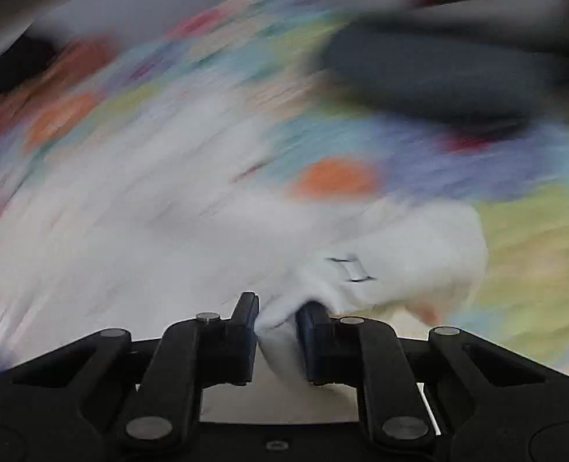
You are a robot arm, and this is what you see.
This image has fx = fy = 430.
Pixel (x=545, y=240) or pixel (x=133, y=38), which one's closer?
pixel (x=545, y=240)
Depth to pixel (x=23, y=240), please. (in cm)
35.3 centimetres
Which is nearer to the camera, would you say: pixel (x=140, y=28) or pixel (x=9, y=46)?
pixel (x=9, y=46)
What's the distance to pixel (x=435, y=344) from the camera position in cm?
8.6 centimetres
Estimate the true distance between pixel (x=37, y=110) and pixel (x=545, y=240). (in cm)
80.5 centimetres
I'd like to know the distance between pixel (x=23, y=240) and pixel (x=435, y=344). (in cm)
38.1 centimetres
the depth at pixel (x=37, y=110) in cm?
69.8 centimetres
